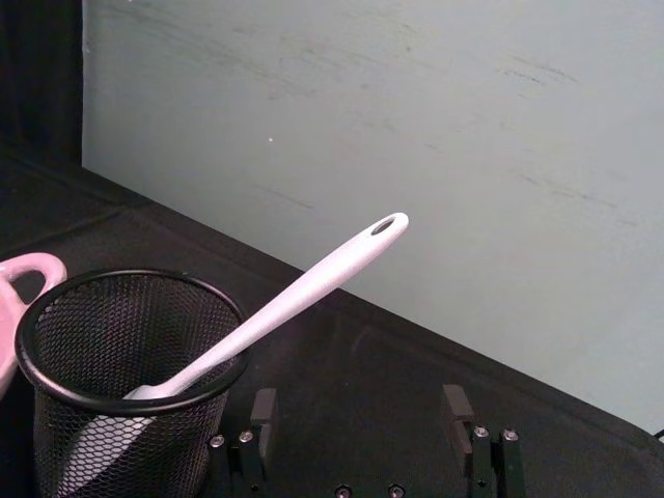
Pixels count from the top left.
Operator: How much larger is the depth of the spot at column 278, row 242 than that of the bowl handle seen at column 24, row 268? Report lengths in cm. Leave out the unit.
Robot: 58.2
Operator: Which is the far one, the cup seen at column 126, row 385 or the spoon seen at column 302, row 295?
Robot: cup
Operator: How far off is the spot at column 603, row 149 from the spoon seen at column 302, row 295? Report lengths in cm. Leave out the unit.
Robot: 61.3
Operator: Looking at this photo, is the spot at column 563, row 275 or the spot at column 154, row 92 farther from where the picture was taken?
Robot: spot at column 154, row 92
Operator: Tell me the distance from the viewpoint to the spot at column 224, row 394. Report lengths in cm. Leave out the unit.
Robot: 17.5
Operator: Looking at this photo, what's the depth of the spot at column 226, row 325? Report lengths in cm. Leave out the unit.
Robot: 20.2
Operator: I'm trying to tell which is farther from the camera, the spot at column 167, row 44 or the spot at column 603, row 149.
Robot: spot at column 167, row 44
